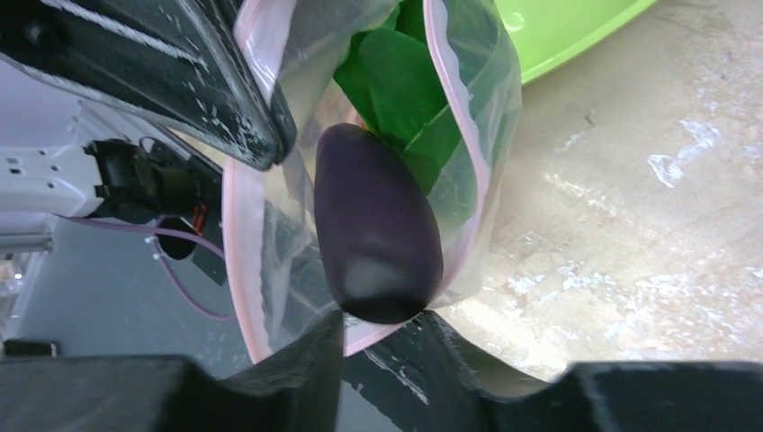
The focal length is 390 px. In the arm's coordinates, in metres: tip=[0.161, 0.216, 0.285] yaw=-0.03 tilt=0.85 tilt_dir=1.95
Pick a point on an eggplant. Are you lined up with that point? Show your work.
Eggplant: pixel (380, 247)
Going straight down, the gripper lands at: (382, 317)
Error right in the picture ≈ 0.004 m
Error up in the picture ≈ 0.027 m
Picture right, in the arm's axes = (cos(yaw), sin(yaw)) = (cos(-0.03), sin(-0.03)) = (1.000, -0.030)
Picture up, in the arm's axes = (-sin(yaw), cos(yaw)) = (0.030, 1.000)
Move = error right × picture right + error up × picture up = 0.004 × (1.000, -0.030) + 0.027 × (0.030, 1.000) = (0.005, 0.027) m
Goal = tip + move = (0.161, 0.216) + (0.005, 0.027) = (0.166, 0.243) m
Length of the move = √(0.005² + 0.027²) = 0.027 m
Lined up (within 0.02 m)? 0.027 ≥ 0.02, so no
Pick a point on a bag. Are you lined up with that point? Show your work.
Bag: pixel (292, 33)
Going straight down, the gripper lands at: (382, 317)
Error right in the picture ≈ -0.014 m
Error up in the picture ≈ 0.094 m
Picture right, in the arm's axes = (cos(yaw), sin(yaw)) = (cos(-0.03), sin(-0.03)) = (1.000, -0.030)
Picture up, in the arm's axes = (-sin(yaw), cos(yaw)) = (0.030, 1.000)
Move = error right × picture right + error up × picture up = -0.014 × (1.000, -0.030) + 0.094 × (0.030, 1.000) = (-0.011, 0.094) m
Goal = tip + move = (0.161, 0.216) + (-0.011, 0.094) = (0.150, 0.310) m
Length of the move = √((-0.011)² + 0.094²) = 0.095 m
Lined up (within 0.02 m)? 0.095 ≥ 0.02, so no
